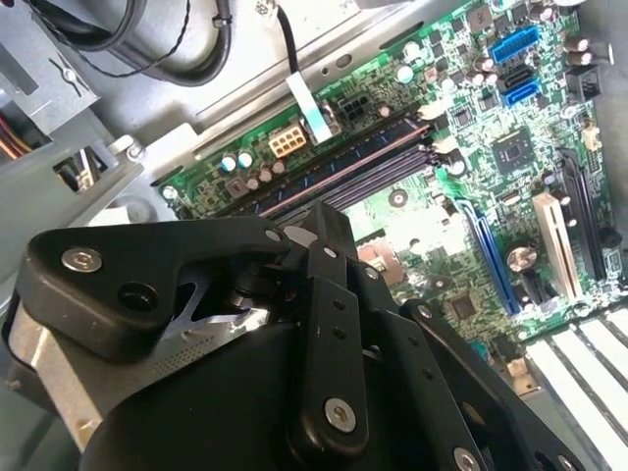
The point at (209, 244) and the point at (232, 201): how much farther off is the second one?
Approximately 5.5 inches.
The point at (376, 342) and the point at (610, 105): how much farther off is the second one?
Approximately 4.4 inches.
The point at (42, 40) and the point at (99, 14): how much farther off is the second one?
Approximately 1.6 inches.
